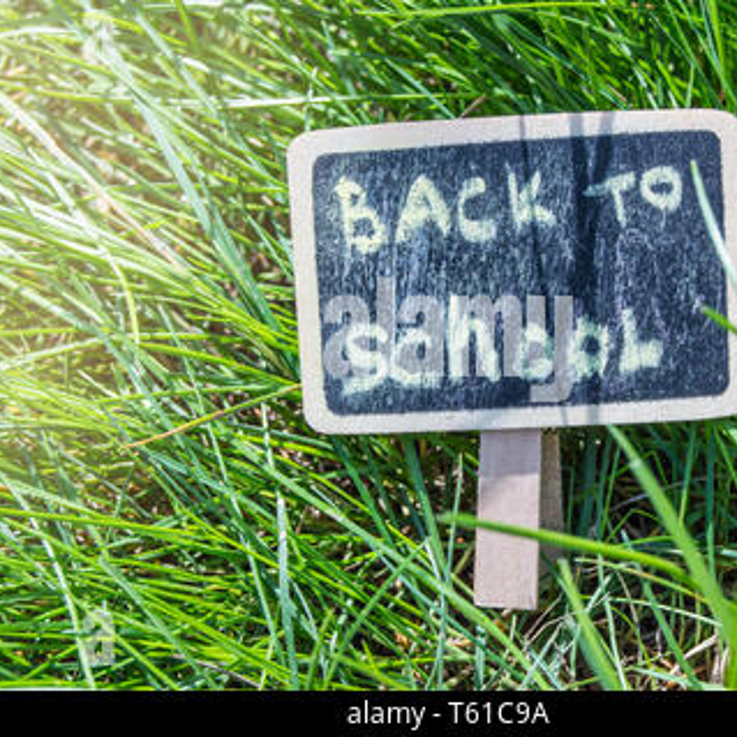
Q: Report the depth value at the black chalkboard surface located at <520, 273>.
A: 30.1 centimetres
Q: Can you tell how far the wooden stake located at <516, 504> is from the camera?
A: 29.7 centimetres
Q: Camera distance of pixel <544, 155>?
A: 30.0 centimetres
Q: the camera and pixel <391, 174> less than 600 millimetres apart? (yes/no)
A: yes
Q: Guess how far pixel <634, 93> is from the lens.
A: 32.0 centimetres
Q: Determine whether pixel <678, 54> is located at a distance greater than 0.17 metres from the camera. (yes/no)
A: yes
